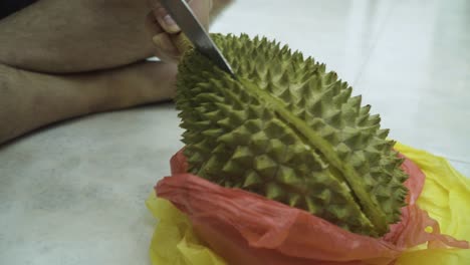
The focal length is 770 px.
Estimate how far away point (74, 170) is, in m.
0.93
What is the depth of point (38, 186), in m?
0.90
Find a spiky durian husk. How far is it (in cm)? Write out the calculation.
Pixel: (288, 134)
Endpoints: (180, 67), (403, 204)
Span in the image = sqrt((403 - 180)**2 + (204 - 67)**2) = 262 px
Actual span ~ 24.0 cm
Distance from the camera = focal length * actual span / span in the image = 770 * 24.0 / 262 = 70.5 cm
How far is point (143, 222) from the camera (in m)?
0.84
